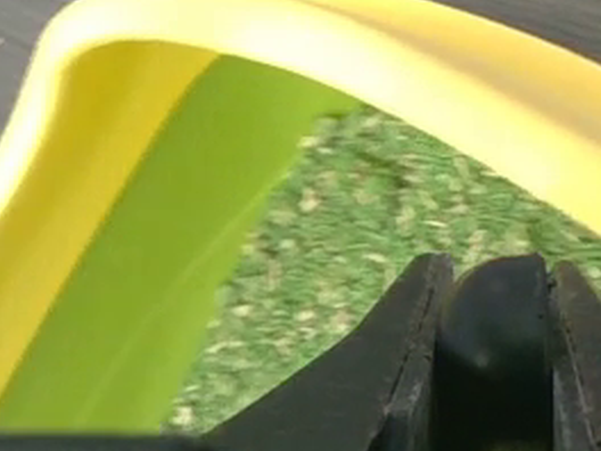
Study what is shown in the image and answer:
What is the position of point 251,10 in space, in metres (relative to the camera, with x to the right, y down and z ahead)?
(-0.010, -0.049, 0.228)

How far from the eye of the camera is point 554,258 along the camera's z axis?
0.302 m

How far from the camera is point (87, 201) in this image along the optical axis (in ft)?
1.003

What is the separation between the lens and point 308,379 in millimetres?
98

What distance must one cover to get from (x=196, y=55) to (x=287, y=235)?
8.4 centimetres

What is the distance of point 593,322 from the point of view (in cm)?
11.1

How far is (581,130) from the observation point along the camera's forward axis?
0.606 feet

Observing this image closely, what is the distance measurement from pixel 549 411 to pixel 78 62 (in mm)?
168

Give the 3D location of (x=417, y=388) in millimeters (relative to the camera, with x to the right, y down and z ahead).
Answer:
(11, 16, 95)

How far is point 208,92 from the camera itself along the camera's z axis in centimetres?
31.9

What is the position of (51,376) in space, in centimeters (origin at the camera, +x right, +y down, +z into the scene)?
(-7.7, 4.8, 34.3)

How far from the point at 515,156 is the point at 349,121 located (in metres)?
0.167

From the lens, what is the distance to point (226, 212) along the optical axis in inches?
14.17

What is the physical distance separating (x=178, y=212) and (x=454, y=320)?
0.242 metres

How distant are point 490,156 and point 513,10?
0.590 ft

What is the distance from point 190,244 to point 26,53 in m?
0.172

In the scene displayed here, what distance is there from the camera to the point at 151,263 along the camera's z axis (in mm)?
351

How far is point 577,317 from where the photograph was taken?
0.365 feet
